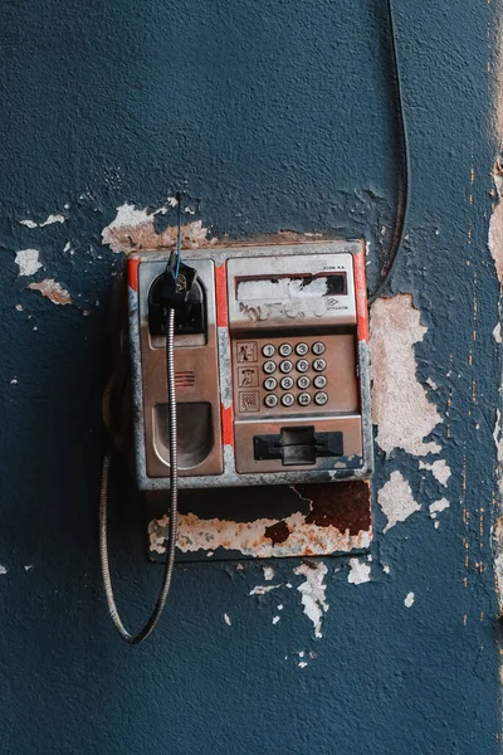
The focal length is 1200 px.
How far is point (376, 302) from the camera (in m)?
1.461
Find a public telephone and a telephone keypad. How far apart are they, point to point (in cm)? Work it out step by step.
Public telephone: pixel (254, 366), depth ≈ 134.6 cm
Telephone keypad: pixel (287, 380), depth ≈ 134.1 cm
Gap across the image ≈ 4.0 cm
Depth gap = 134.6 − 134.1 = 0.5 cm
Distance = √(gap across the image² + depth gap²) = √(4.0² + 0.5²) = 4.0 cm
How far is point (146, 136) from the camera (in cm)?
146.8
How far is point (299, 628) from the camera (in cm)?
145.2
